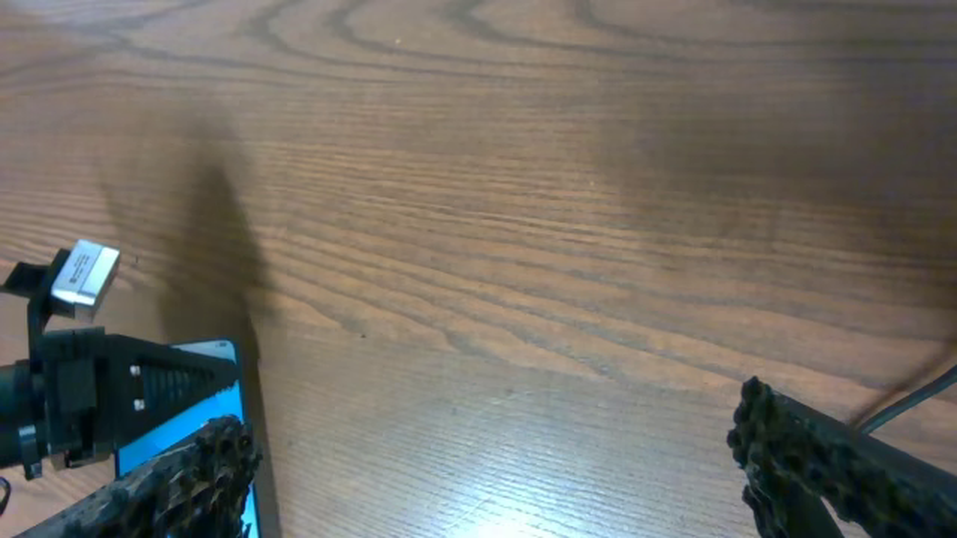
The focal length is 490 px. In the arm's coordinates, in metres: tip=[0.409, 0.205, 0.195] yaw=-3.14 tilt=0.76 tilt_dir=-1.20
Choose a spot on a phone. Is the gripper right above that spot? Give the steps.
Phone: at (225, 404)
Where the gripper would land: (588, 415)
Error right in the picture: about -0.243 m
Error up in the picture: about 0.002 m
Picture right, in the arm's axes = (cos(yaw), sin(yaw)) = (cos(-3.14), sin(-3.14)) = (-1.000, -0.002)
Picture up, in the arm's axes = (-sin(yaw), cos(yaw)) = (0.002, -1.000)
Move = error right * picture right + error up * picture up = -0.243 * (-1.000, -0.002) + 0.002 * (0.002, -1.000) = (0.243, -0.002) m
New position = tip + move = (0.409, 0.205) + (0.243, -0.002) = (0.652, 0.203) m
Length of the move = sqrt(0.243^2 + (-0.002)^2) = 0.243 m
Lined up (within 0.02 m)? 0.243 >= 0.02, so no
